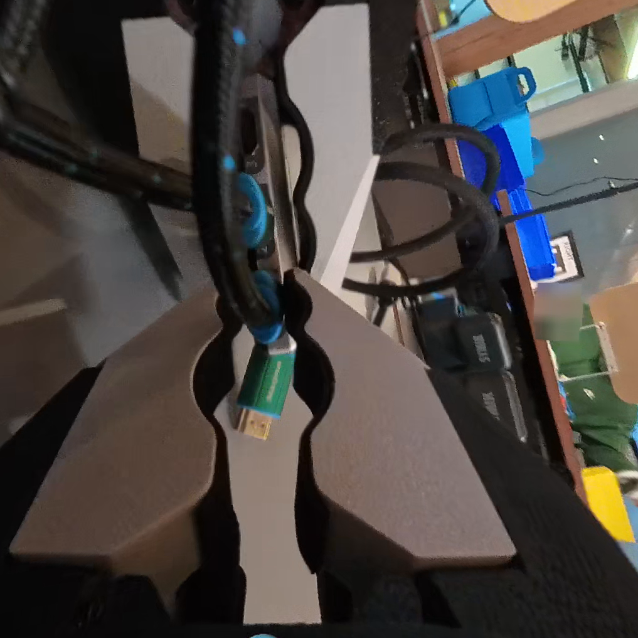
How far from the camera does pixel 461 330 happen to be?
1.837 feet

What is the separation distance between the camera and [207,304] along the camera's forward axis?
113 mm

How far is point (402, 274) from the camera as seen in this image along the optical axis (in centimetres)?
59.8

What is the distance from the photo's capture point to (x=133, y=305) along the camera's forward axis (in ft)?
0.518

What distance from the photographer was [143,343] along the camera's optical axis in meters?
0.099

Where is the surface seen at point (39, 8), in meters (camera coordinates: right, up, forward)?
(-0.029, 0.032, 0.049)

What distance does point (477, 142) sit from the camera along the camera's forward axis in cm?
26.9

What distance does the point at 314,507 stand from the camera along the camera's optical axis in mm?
72

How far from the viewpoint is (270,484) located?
0.214 metres

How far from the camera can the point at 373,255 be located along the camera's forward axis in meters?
0.349

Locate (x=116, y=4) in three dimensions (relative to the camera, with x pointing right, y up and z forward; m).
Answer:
(-0.056, 0.085, 0.131)
